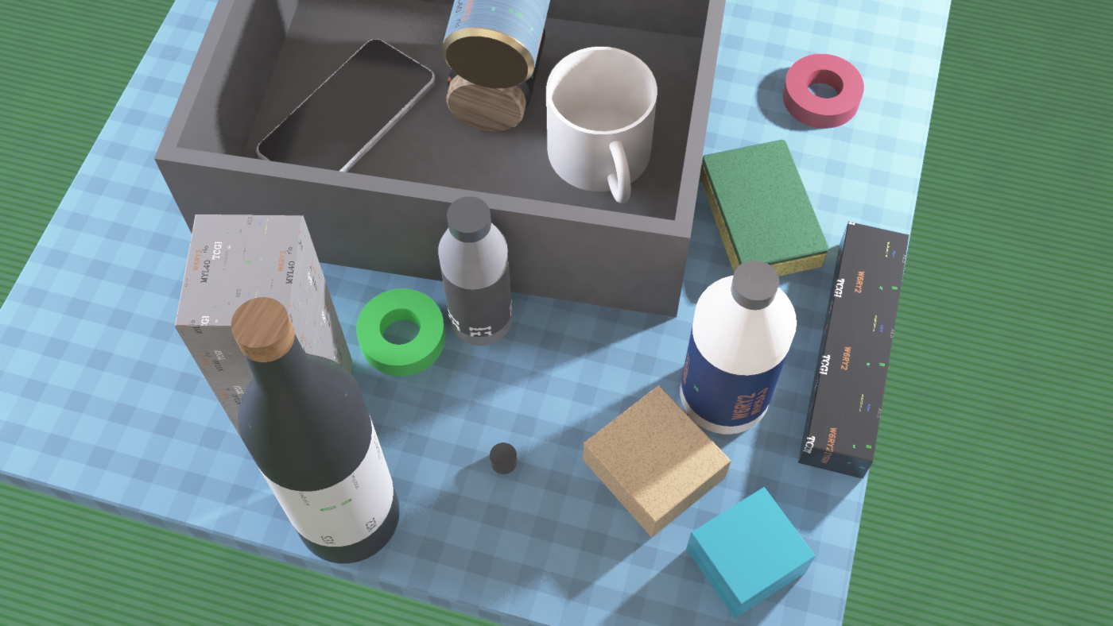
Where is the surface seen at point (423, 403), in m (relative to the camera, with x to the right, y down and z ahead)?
(-0.103, 0.070, 0.950)

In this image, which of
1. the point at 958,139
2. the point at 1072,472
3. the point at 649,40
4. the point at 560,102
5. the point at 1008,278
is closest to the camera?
the point at 560,102

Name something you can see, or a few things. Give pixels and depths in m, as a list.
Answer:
- cap (503,457): 0.914 m
- box (655,460): 0.889 m

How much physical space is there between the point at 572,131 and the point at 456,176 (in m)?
0.123

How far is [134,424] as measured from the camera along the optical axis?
37.11 inches

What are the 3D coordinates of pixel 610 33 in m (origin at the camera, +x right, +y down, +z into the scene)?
(0.049, -0.254, 1.121)

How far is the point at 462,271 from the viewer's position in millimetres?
878

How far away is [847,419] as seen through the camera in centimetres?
90.3

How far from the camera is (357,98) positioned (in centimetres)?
107.7

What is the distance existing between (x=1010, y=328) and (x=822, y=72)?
109.7 cm

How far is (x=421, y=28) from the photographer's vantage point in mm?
1125

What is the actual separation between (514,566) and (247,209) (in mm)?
343

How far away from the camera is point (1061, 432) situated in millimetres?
1936

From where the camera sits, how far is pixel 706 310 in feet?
2.748

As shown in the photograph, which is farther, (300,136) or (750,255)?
(300,136)

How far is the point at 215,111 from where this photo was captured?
0.984m

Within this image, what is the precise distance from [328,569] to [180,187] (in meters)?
0.311

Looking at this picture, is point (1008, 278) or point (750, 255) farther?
point (1008, 278)
